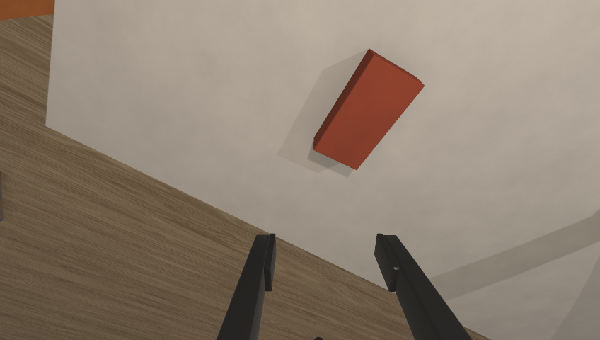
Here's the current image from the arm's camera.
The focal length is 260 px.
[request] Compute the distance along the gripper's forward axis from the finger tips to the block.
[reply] Around 0.189 m to go.
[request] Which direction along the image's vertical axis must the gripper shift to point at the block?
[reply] It's up.
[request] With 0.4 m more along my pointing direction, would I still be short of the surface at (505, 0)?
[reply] No.
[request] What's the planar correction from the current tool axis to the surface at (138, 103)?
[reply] Adjust 0.204 m to the left and 0.022 m up.
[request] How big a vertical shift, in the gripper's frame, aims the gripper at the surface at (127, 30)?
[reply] You need 0.098 m up.
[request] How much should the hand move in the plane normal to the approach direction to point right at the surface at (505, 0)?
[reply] Approximately 0.174 m to the right and 0.118 m up.
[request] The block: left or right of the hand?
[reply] I'd say right.
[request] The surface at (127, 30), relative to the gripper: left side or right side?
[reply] I'd say left.
